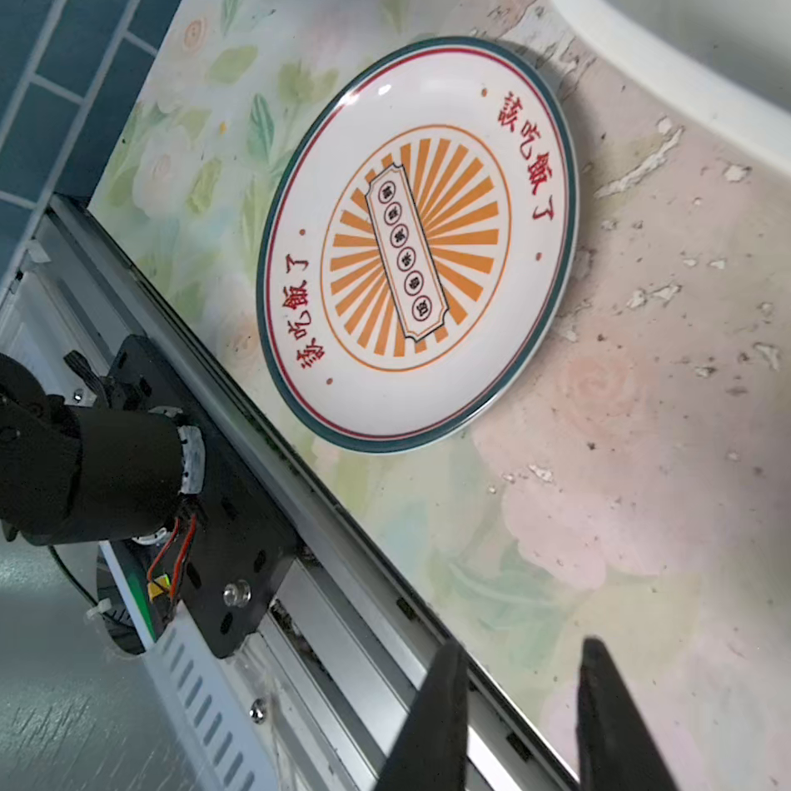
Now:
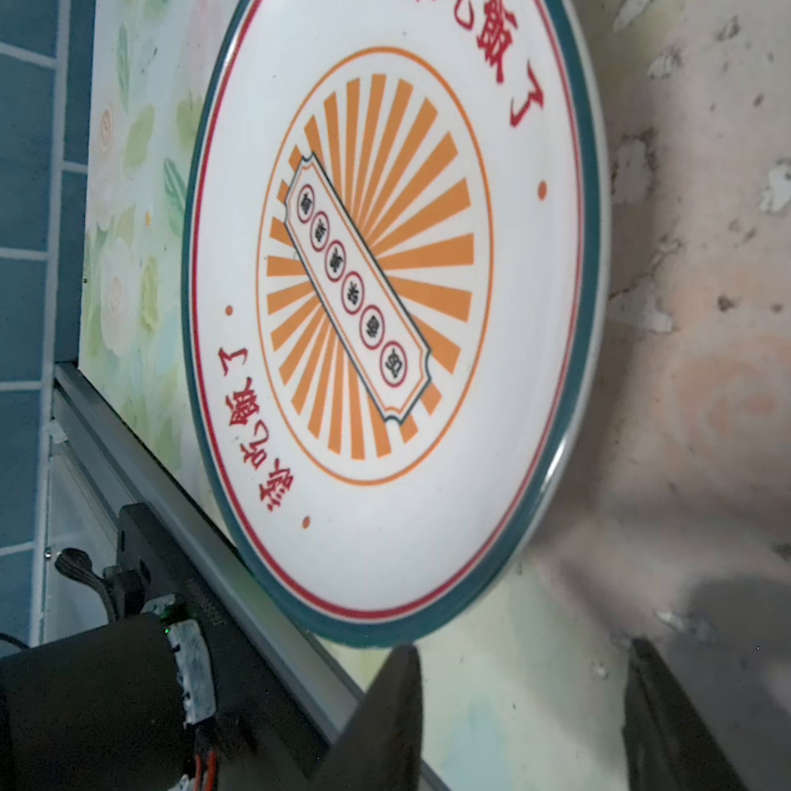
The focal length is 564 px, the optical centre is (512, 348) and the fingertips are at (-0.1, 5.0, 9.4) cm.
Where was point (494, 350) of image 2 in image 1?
[487, 322]
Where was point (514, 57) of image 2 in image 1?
[545, 188]
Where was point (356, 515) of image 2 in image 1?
[367, 385]
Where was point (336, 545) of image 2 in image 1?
[347, 397]
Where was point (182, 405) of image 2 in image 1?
[223, 278]
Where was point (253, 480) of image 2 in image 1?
[293, 346]
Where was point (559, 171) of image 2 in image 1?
[550, 253]
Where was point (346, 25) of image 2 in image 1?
[453, 109]
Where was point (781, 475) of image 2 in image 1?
[599, 415]
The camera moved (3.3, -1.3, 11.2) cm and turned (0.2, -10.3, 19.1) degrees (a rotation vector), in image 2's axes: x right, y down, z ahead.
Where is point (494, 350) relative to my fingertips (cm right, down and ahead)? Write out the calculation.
In image 1: (487, 322)
Lens distortion: small
Without the rotation = (487, 322) rotated by (-0.2, 10.3, -19.1) degrees = (580, 317)
Parallax in x = 580 − 494 = 86 px
Pixels from centre = 580 − 512 = 68 px
Depth = (focal length × move right − pixels from centre × move ahead) ÷ parallax = (564 × 3.3 − 68 × 11.2) ÷ 86 = (1861.2 − 761.6) ÷ 86 = 1099.6 ÷ 86 = 12.8 cm
Right of the camera = (x − centre x) × depth ÷ focal length = (494 − 512) × 12.8 ÷ 564 = -0.4 cm
Down from the camera = (y − centre y) × depth ÷ focal length = (350 − 348) × 12.8 ÷ 564 = 0.0 cm
Offset = (right, down, depth) − fingertips = (-0.4, 0.0, 12.8) − (-0.1, 5.0, 9.4) = (-0.3, -5.0, 3.4) cm
Would closing now pinch that exact spot? no
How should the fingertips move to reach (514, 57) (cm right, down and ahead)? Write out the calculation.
In image 1: (545, 188)
Lens distortion: small
Without the rotation = (545, 188) rotated by (-0.2, 10.3, -19.1) degrees = (591, 168)
Parallax in y = 168 − 57 = 111 px
Pixels from centre = 168 − 348 = -180 px
Depth = (focal length × move down − pixels from centre × move ahead) ÷ parallax = (564 × (-1.3) − (-180) × 11.2) ÷ 111 = (-733.2 − (-2016)) ÷ 111 = 1282.8 ÷ 111 = 11.6 cm
Right of the camera ≈ 0.1 cm
Down from the camera ≈ -5.6 cm
Offset = (right, down, depth) − fingertips = (0.1, -5.6, 11.6) − (-0.1, 5.0, 9.4) = (0.2, -10.6, 2.2) cm
Would closing now pinch that exact spot? no
